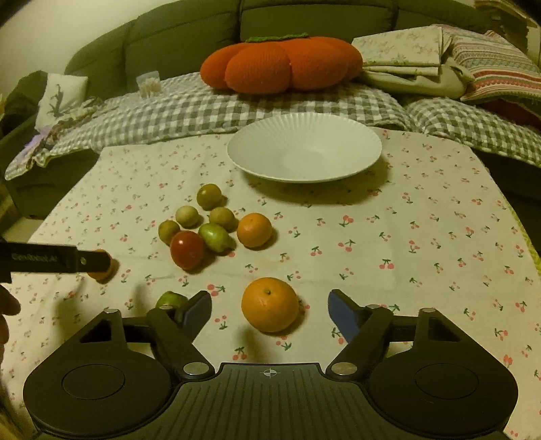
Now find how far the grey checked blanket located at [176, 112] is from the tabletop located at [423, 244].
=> roughly 50.9 centimetres
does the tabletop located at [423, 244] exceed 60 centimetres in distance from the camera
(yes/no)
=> no
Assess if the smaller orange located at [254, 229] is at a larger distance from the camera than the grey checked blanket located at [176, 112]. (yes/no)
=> no
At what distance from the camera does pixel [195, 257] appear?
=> About 22.8 centimetres from the camera.
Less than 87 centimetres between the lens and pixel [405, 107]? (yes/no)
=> yes
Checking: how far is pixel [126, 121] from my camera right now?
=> Somewhere near 49.2 centimetres.
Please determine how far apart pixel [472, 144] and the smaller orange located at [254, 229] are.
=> approx 45.4 centimetres
